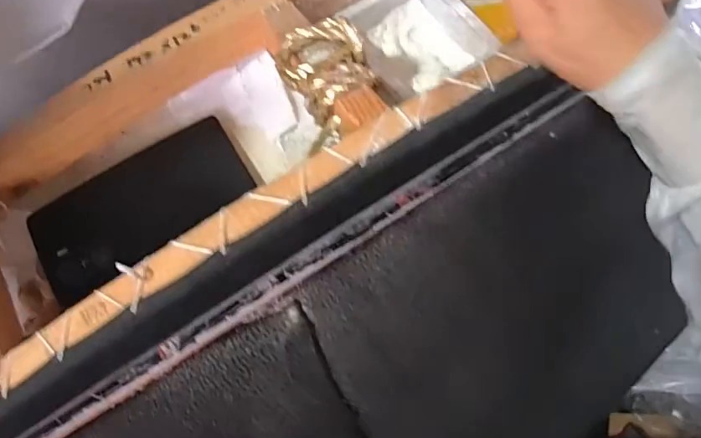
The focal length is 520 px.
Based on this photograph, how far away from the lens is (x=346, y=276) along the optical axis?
0.34 m

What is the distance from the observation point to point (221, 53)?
1.110ft

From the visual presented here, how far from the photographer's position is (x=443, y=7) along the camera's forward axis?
1.267 feet

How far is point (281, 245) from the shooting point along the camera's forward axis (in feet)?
0.89

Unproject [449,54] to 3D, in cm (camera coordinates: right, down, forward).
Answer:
(8.0, -13.5, 40.0)

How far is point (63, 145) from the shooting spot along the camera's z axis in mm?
303

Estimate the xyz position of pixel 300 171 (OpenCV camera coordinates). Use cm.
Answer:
(-2.7, -2.6, 27.6)

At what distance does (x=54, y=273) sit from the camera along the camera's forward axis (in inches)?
12.14

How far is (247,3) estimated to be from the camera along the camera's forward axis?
337mm

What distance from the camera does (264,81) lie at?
377 millimetres

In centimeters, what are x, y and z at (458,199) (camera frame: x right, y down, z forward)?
(7.9, -1.4, 37.3)

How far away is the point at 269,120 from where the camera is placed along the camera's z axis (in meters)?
0.37
